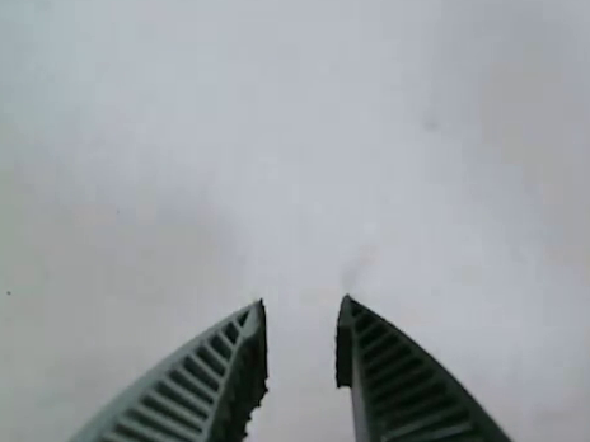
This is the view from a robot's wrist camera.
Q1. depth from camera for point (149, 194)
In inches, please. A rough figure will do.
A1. 7

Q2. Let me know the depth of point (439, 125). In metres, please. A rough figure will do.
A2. 0.20

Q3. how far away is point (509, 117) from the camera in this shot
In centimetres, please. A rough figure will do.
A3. 20

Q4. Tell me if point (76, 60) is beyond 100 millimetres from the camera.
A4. yes

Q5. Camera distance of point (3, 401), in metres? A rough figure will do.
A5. 0.17

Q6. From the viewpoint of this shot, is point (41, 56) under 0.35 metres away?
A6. yes

